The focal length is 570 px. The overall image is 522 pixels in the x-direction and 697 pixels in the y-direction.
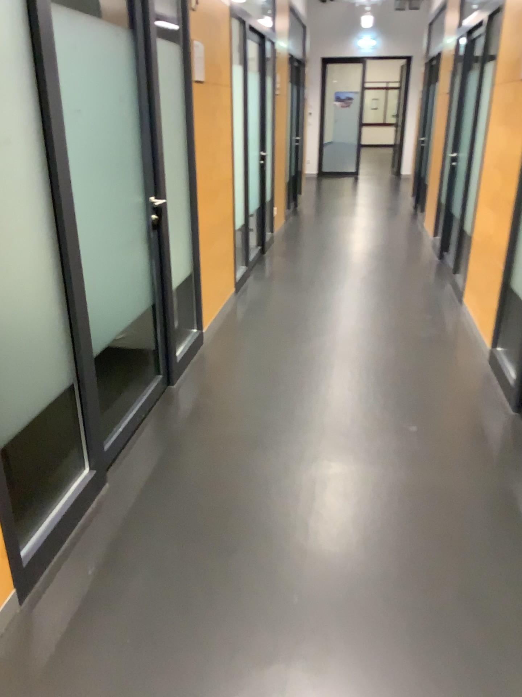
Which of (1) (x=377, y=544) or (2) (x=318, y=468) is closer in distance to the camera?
(1) (x=377, y=544)

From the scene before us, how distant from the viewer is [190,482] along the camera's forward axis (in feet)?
7.82

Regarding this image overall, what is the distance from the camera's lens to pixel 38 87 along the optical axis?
1.73m

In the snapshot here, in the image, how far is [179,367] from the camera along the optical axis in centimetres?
339

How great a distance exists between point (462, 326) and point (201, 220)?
1969mm

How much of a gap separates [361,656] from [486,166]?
3.24m

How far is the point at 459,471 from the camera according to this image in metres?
2.44

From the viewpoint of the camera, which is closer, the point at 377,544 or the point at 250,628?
the point at 250,628

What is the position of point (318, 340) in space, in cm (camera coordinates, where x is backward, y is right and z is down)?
(-381, 39, 0)

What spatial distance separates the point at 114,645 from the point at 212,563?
41 cm

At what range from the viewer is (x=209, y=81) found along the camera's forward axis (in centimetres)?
332

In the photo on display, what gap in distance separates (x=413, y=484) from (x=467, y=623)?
69 centimetres

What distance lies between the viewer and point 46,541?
74.9 inches

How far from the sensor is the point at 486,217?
3838 mm

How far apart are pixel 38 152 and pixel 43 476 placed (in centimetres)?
126

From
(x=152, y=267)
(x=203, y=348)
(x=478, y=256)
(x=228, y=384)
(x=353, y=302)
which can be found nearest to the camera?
(x=152, y=267)

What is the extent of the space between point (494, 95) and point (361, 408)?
2.23m

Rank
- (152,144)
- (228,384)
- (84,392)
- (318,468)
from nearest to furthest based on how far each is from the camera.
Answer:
(84,392), (318,468), (152,144), (228,384)

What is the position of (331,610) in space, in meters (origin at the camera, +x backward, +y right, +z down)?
(-1.77, 0.22, 0.83)

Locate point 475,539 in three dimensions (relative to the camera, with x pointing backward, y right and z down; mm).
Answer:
(-2059, 776, 711)

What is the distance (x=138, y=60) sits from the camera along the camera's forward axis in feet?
8.32

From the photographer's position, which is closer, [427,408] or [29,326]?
[29,326]

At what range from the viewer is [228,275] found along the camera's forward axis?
13.5ft
